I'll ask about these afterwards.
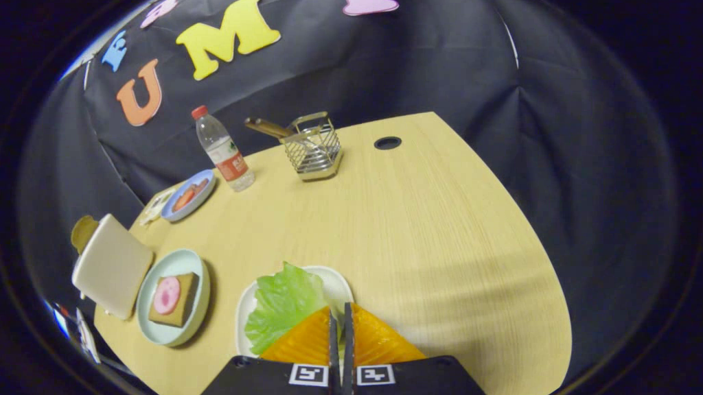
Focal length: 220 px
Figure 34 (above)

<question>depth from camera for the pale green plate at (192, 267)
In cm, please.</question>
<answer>28.2 cm</answer>
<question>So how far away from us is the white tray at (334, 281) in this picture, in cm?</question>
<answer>21.9 cm</answer>
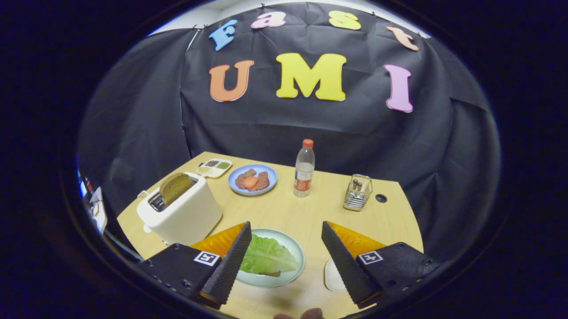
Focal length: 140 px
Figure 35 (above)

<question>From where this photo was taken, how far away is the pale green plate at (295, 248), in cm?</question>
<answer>29.6 cm</answer>
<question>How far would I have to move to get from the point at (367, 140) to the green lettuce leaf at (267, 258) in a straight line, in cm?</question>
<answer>75.1 cm</answer>
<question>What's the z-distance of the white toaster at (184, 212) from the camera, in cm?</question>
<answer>24.4 cm</answer>
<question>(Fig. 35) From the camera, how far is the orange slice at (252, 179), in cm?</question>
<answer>56.6 cm</answer>
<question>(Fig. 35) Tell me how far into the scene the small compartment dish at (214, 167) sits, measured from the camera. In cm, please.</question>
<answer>65.6 cm</answer>
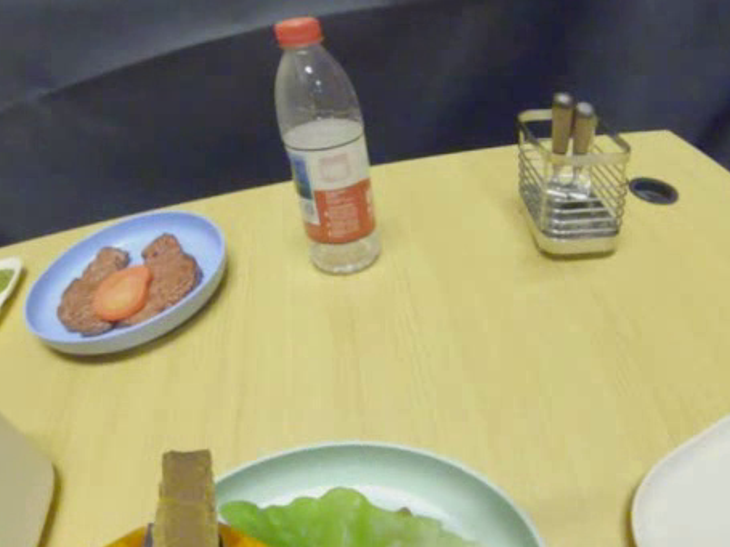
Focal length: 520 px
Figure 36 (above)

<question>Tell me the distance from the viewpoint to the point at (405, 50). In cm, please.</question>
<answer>66.1 cm</answer>
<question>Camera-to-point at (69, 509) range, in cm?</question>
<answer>25.7 cm</answer>
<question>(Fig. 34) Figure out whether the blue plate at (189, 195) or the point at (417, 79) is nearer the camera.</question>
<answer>the blue plate at (189, 195)</answer>
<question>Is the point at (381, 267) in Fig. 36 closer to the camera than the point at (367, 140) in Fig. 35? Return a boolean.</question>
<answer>true</answer>
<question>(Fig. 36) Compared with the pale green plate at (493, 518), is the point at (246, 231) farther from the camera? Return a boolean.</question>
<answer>true</answer>
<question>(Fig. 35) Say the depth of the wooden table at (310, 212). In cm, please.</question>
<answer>44.4 cm</answer>
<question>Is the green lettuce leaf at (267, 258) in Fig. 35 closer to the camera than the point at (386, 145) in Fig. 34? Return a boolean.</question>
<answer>true</answer>
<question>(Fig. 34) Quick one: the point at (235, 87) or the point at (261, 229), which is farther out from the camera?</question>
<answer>the point at (235, 87)</answer>
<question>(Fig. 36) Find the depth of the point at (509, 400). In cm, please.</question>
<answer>32.0 cm</answer>
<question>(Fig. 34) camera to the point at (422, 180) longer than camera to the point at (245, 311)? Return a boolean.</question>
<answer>true</answer>
